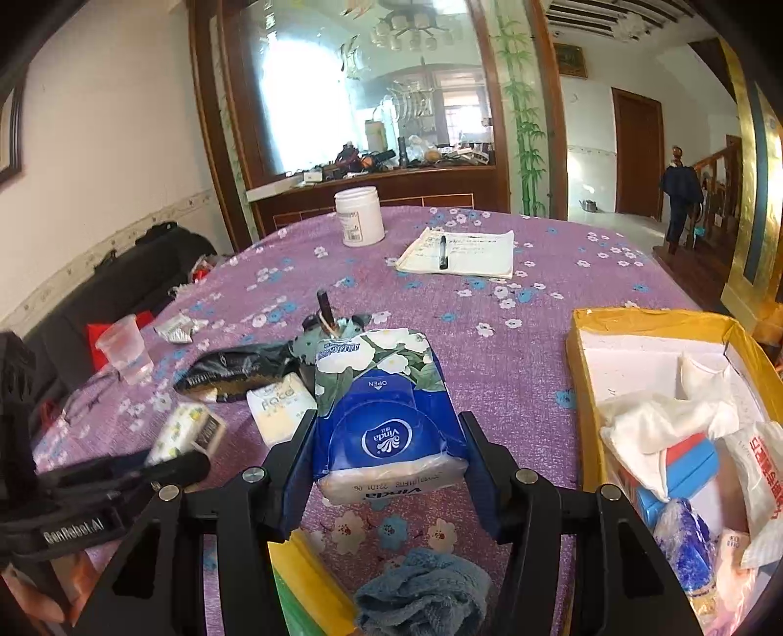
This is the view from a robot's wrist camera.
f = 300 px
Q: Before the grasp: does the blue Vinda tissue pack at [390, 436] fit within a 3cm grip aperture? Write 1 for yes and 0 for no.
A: 0
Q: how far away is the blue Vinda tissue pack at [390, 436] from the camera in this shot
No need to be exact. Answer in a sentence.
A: Its depth is about 10cm.
